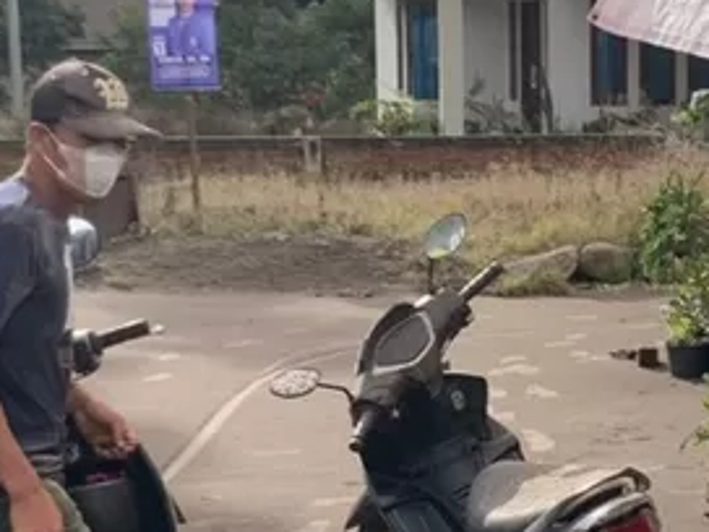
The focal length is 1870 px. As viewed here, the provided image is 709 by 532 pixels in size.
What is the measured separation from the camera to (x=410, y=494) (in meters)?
5.46

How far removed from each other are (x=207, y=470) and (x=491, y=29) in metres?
21.7

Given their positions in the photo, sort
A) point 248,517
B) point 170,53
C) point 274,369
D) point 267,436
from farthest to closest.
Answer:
1. point 170,53
2. point 274,369
3. point 267,436
4. point 248,517

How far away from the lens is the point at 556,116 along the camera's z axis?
1135 inches

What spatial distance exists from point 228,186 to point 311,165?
7.25 feet

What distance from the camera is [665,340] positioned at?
12.2 m

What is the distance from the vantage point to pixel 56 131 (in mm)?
4218

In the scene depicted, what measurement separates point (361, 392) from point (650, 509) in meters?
1.19

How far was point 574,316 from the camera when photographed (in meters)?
14.4

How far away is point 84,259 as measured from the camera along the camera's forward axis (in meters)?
4.98

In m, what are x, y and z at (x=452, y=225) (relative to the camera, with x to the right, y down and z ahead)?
(0.30, -0.12, 5.78)

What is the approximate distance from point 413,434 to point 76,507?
120 centimetres

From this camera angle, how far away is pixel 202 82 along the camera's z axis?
2075 centimetres

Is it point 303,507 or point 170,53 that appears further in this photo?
point 170,53

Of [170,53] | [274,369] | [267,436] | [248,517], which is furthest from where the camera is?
[170,53]

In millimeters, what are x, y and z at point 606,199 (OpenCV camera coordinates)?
(2546, -675, 18880)

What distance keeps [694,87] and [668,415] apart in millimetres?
19408

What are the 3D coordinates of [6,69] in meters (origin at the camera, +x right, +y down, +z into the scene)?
(-7.48, -4.22, 41.42)

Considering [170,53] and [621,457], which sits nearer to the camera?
[621,457]

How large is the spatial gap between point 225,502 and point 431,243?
3.11 metres

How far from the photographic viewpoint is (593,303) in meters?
15.2

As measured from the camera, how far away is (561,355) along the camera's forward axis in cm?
1242
